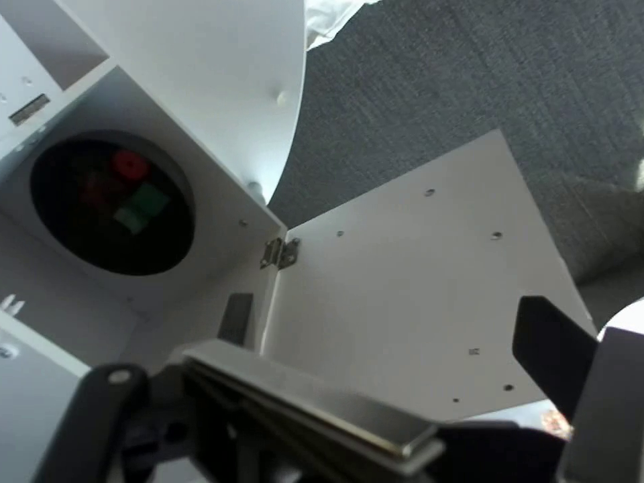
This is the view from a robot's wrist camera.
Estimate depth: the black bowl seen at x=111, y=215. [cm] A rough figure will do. Close to 51 cm.
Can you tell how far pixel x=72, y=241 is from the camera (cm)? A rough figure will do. Approximately 51 cm.
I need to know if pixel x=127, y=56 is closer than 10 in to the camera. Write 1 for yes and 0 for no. 0
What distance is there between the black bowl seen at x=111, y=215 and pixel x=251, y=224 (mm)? That's roughly 149 mm.
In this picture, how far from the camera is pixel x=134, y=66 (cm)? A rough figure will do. Around 52 cm.
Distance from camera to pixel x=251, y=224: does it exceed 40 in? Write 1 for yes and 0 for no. 0
